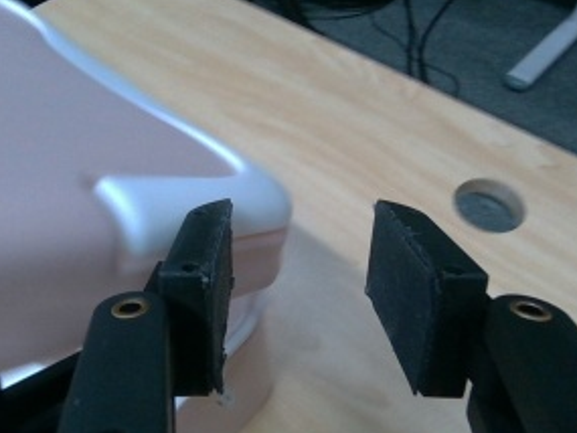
the surface at [369, 355] camera range - 272 mm
farther one between the surface at [519, 215] and the surface at [403, 401] - The surface at [519, 215]
the surface at [128, 55] or the surface at [286, 304] farther away - The surface at [128, 55]
shallower of the surface at [397, 245] and the surface at [343, 235] - The surface at [397, 245]
